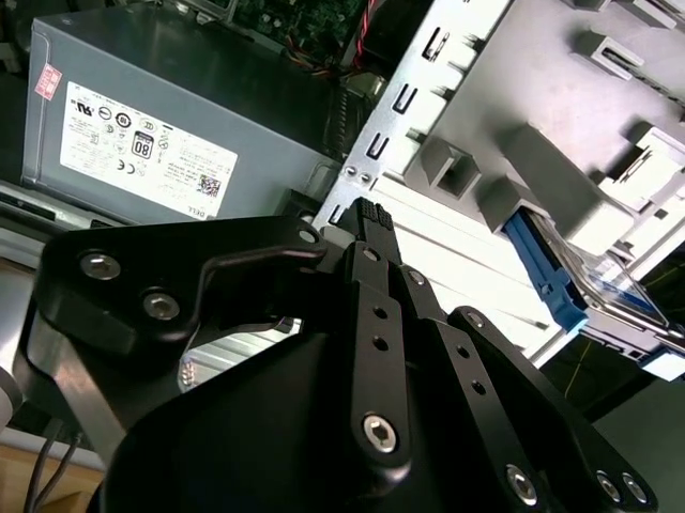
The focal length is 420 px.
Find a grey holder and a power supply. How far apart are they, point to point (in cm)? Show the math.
Grey holder: pixel (535, 160), depth ≈ 30.7 cm
Power supply: pixel (162, 140), depth ≈ 19.5 cm
Offset across the image ≈ 22.6 cm
Depth offset = 30.7 − 19.5 = 11.2 cm
Straight-line distance = √(offset across the image² + depth offset²) = √(22.6² + 11.2²) = 25.2 cm
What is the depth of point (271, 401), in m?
0.07
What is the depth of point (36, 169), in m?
0.20
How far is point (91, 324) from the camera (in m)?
0.07
